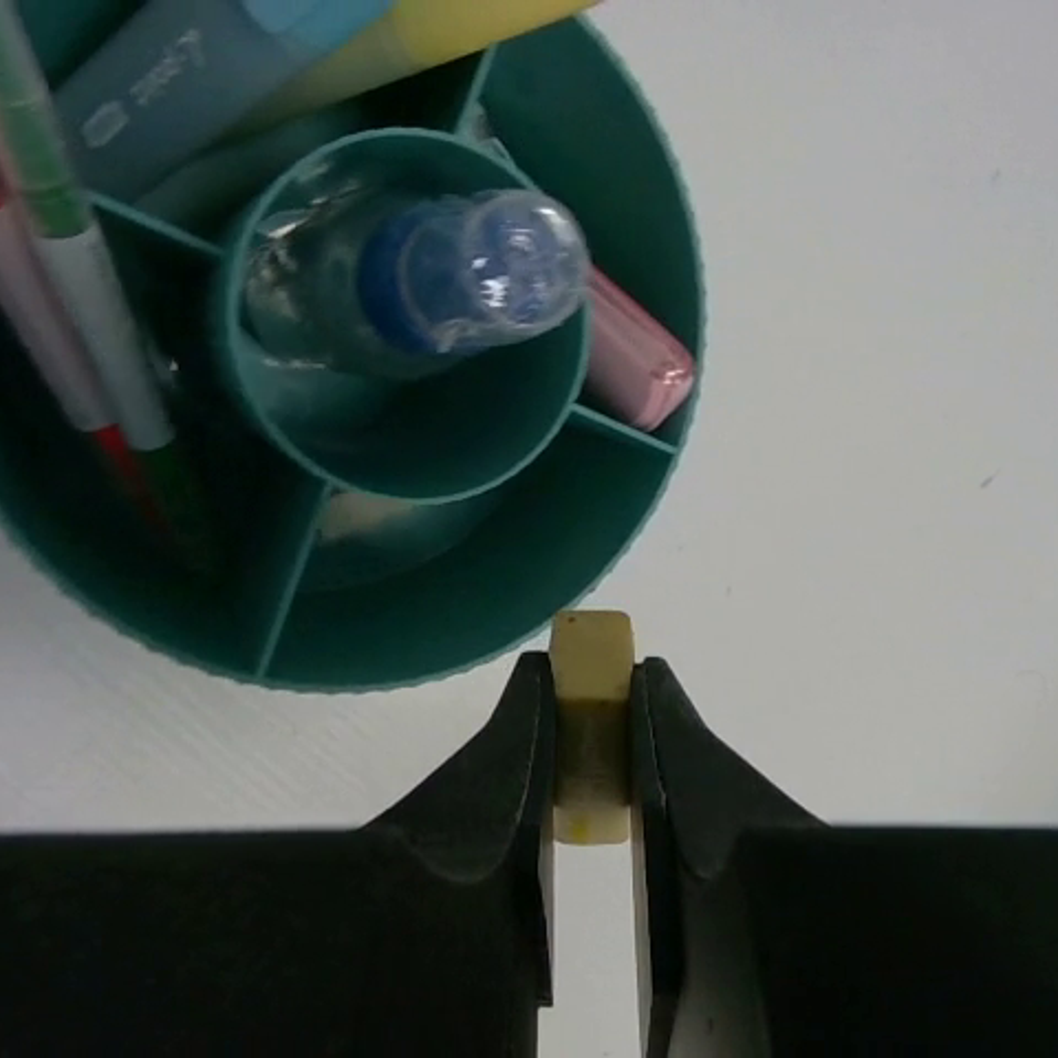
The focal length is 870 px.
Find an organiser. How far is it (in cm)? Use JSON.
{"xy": [479, 556], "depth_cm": 22.3}
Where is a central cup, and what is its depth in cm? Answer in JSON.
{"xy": [441, 439], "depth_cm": 16.5}
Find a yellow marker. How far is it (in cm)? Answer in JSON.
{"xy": [422, 34], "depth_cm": 15.1}
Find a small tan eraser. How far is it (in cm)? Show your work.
Location: (591, 640)
Endpoints: (591, 611), (591, 843)
Size in pixels = 843 - 611 = 232 px
True size ≈ 3.5 cm
Depth = focal length * true size / size in pixels = 870 * 3.5 / 232 = 13.1 cm
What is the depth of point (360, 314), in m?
0.137
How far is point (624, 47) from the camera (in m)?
0.273
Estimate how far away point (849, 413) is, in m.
0.351
